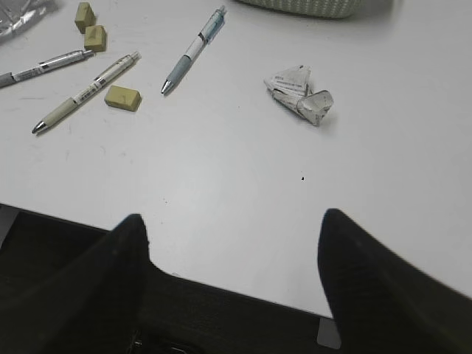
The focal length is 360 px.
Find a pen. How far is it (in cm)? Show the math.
Pixel: (72, 103)
Endpoints: (34, 133), (138, 52)
Size in pixels = sqrt((138 - 34)^2 + (133 - 52)^2) = 132 px
Real size: about 14.4 cm
Distance = focal length * real size / size in pixels = 360 * 14.4 / 132 = 39.3 cm
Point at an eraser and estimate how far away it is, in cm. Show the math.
Pixel: (120, 97)
Endpoints: (106, 94), (140, 102)
Size in pixels = sqrt((140 - 106)^2 + (102 - 94)^2) = 35 px
Real size: about 3.6 cm
Distance = focal length * real size / size in pixels = 360 * 3.6 / 35 = 37.0 cm
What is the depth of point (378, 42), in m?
0.427
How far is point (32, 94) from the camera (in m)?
0.411
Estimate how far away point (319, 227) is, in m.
0.330
